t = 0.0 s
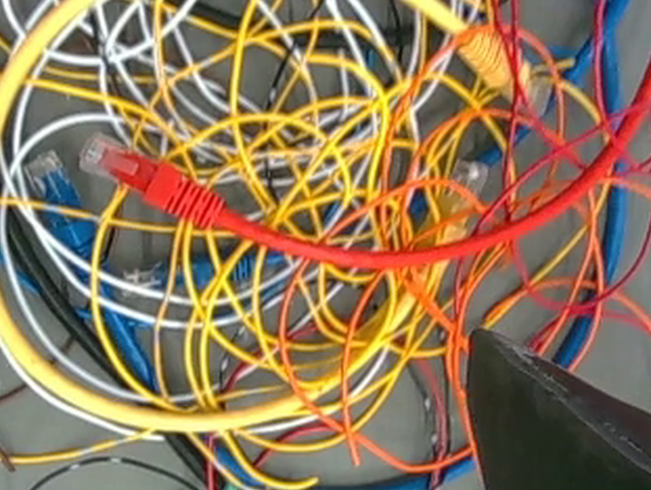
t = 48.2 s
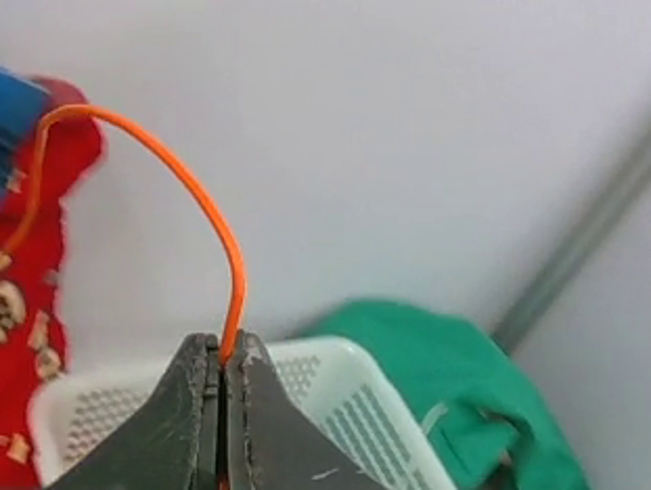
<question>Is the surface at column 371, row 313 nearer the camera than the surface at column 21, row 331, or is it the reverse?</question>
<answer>The surface at column 21, row 331</answer>
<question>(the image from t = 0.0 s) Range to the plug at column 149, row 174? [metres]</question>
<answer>0.240 metres</answer>
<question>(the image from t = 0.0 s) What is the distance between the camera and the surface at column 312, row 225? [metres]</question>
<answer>0.285 metres</answer>
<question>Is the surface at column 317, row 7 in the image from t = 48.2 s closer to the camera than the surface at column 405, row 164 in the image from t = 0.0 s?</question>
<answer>No</answer>
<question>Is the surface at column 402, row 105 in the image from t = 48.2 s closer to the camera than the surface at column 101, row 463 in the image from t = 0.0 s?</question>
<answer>No</answer>
